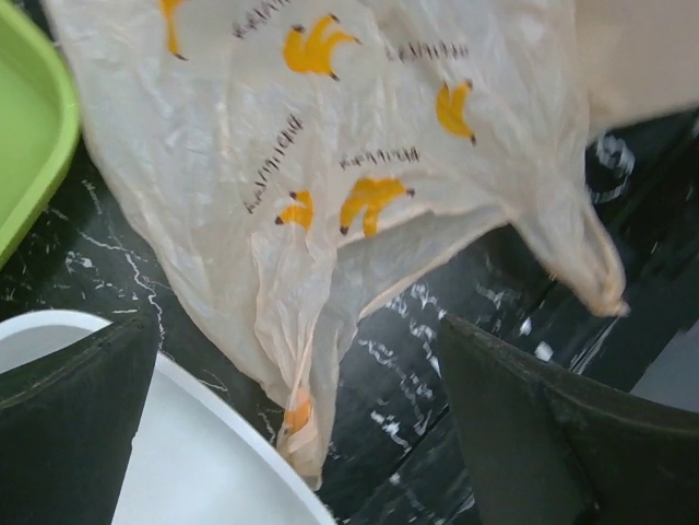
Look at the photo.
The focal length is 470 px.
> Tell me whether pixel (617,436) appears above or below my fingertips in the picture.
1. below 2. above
1.
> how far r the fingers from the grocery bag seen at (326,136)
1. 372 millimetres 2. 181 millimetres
2.
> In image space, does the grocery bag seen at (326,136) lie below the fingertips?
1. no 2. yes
1.
